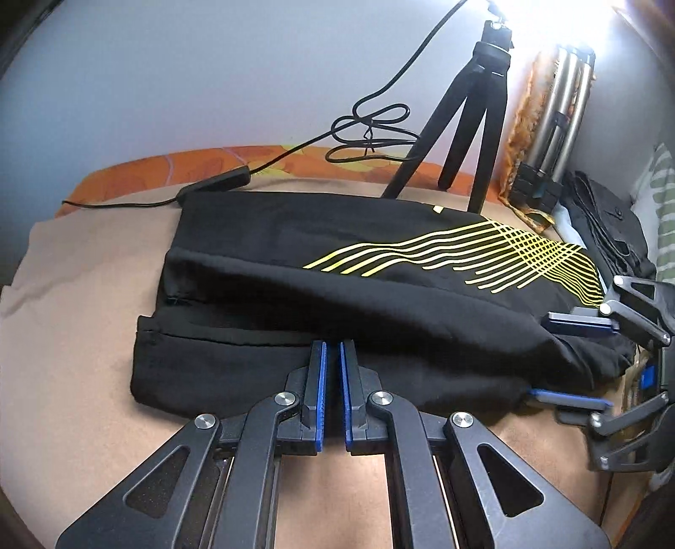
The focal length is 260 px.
Between the black pants at 337,291 and the black tripod at 460,126, the one closer to the camera is the black pants.
Between the surface at 178,171 and the surface at 388,296, the one closer to the camera is the surface at 388,296.
Between the surface at 269,249 and the surface at 264,350, the one closer to the camera is the surface at 264,350.
Between the surface at 280,126 and the surface at 246,284, the one closer to the camera is the surface at 246,284.
Measured from the camera, the surface at 263,410 is 7.0 cm away.
Taking depth into account, the surface at 280,126 and the black tripod at 460,126 are 19.5 cm apart.
